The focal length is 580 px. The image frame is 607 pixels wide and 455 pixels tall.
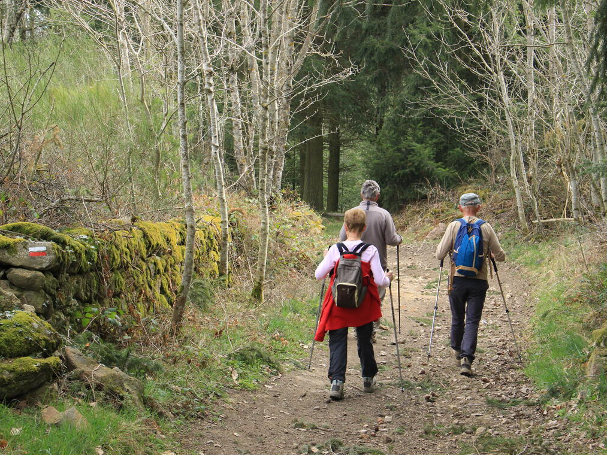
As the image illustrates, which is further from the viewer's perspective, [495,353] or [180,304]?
[495,353]

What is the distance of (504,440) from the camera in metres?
4.76

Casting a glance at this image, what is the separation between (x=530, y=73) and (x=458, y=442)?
10496mm

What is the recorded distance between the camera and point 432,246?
59.3ft

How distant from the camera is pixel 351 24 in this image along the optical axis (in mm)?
22547

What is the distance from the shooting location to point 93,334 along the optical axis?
517cm

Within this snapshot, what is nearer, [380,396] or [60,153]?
[380,396]

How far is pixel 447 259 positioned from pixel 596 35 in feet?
37.9

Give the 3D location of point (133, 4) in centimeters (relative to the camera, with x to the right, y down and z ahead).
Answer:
(-344, -452, 1169)

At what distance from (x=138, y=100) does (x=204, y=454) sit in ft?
22.1

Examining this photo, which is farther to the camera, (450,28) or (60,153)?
(450,28)

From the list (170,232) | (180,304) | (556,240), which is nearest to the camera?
(180,304)

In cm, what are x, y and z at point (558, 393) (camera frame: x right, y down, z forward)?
(255, 166, 572)

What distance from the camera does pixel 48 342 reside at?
4192 millimetres

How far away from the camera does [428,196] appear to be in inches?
841

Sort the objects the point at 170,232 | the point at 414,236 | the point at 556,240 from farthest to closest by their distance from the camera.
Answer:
the point at 414,236, the point at 556,240, the point at 170,232

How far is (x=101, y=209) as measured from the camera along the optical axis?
7273 millimetres

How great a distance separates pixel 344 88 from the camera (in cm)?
2330

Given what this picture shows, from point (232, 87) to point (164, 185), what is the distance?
78.0 inches

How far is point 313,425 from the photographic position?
5351 millimetres

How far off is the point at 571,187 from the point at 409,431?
26.7 ft

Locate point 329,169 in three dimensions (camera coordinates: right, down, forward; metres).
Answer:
(1.18, -2.59, 25.74)

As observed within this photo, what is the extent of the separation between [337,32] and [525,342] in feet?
50.9
